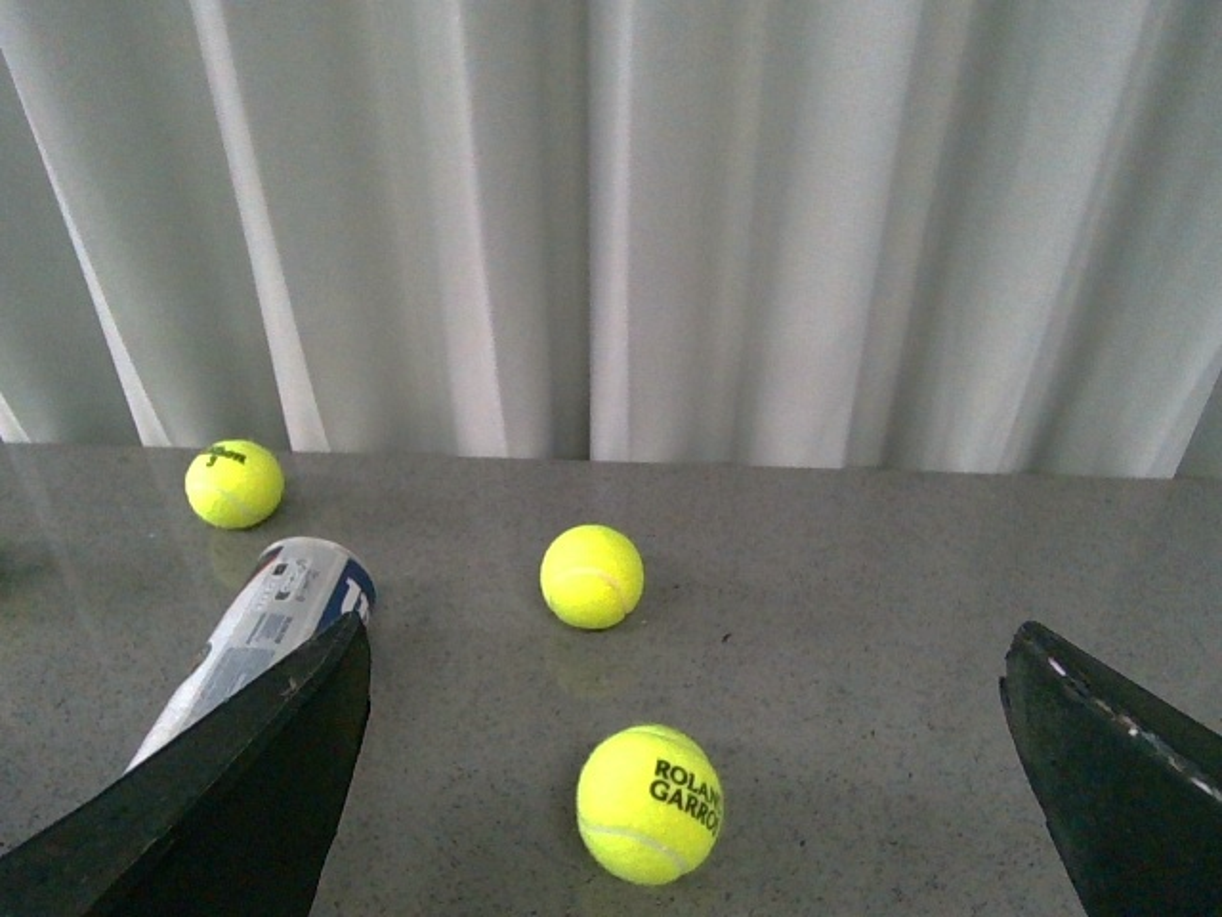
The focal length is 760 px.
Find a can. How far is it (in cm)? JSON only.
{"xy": [308, 581], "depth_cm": 43.9}
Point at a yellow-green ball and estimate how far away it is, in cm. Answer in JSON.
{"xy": [652, 807], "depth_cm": 32.1}
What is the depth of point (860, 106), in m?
0.537
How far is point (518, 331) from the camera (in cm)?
64.8
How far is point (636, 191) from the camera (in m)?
0.572
